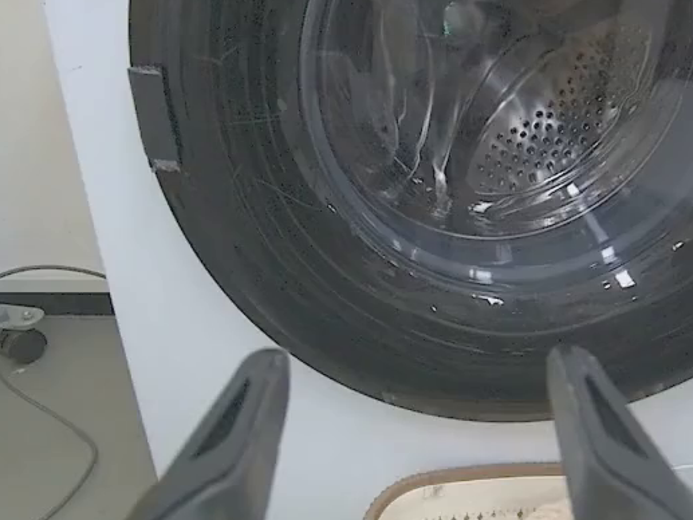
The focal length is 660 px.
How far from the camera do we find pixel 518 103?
0.49 m

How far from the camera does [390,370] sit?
498 millimetres

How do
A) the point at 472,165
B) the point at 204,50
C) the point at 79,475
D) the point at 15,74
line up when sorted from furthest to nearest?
the point at 15,74
the point at 79,475
the point at 472,165
the point at 204,50

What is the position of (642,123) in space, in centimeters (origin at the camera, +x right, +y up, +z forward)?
(22.2, 10.3, 48.1)

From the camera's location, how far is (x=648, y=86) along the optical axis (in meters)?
0.47

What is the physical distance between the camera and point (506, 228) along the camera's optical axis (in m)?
0.52

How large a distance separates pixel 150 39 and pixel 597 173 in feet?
1.07

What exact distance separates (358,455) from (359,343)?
142 mm

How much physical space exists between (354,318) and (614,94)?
0.836ft

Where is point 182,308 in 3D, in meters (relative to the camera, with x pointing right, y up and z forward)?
(-0.126, -0.040, 0.524)

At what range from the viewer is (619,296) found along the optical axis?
19.06 inches

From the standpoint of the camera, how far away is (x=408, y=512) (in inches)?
22.06

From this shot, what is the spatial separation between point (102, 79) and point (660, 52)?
37.9 cm

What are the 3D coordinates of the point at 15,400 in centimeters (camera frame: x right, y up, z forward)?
(-47.1, -20.3, 97.5)

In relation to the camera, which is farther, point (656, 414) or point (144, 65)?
point (656, 414)

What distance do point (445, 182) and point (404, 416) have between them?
7.95 inches

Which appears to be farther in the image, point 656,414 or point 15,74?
point 15,74

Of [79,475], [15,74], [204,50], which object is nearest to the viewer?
[204,50]

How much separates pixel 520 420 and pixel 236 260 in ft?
0.84

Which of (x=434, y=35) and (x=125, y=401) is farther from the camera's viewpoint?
(x=125, y=401)

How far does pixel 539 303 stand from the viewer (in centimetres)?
49.9

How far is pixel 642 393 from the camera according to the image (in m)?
0.49

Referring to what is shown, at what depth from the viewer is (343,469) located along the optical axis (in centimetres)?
58.8
